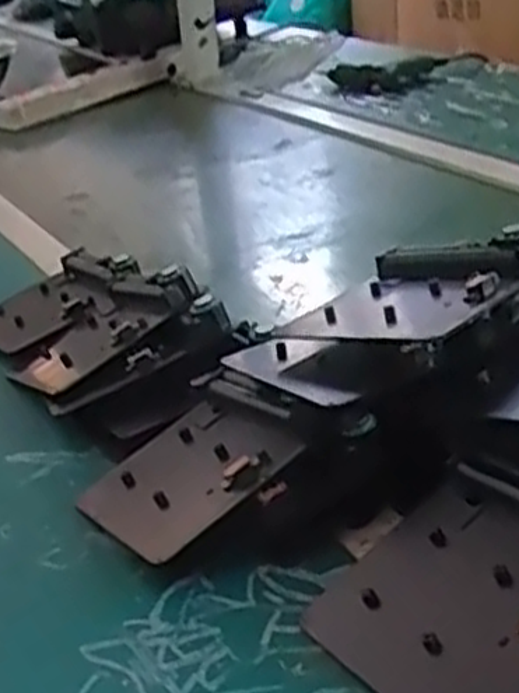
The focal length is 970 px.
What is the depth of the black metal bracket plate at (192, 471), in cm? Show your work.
Edges: (114, 538), (268, 416)
Actual size ~ 10.7 cm
Apparent size = sqrt((268 - 114)**2 + (538 - 416)**2) = 196 px
Distance = focal length * actual size / apparent size = 970 * 10.7 / 196 = 53.0 cm
